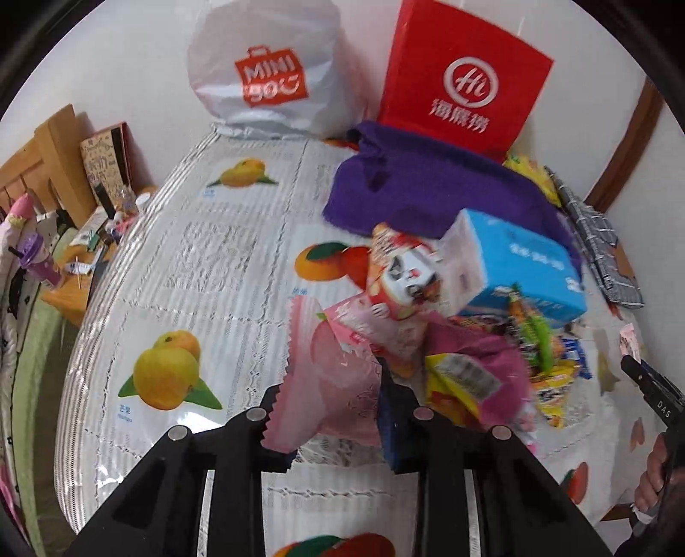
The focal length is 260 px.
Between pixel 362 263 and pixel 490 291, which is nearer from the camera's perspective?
pixel 490 291

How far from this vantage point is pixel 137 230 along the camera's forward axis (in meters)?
0.221

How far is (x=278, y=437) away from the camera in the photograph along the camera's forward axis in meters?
0.070

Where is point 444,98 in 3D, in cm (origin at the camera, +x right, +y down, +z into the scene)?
(15.8, -29.7, 28.5)

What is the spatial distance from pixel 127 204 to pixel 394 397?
0.646m

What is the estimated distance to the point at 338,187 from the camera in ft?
0.807

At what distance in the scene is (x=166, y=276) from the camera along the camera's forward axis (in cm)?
19.7

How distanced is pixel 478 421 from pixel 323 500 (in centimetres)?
10.6

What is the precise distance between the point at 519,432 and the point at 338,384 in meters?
0.125

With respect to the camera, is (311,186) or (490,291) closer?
(490,291)

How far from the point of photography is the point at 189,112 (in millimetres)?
389

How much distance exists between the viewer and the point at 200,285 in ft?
0.649

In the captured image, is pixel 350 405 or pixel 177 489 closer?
pixel 177 489

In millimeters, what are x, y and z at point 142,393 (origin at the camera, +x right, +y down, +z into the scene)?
(-141, 69, 142)

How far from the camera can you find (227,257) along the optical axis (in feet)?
0.708

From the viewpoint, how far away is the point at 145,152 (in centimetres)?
44.9

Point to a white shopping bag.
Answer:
(270, 73)

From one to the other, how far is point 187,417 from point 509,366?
0.206m
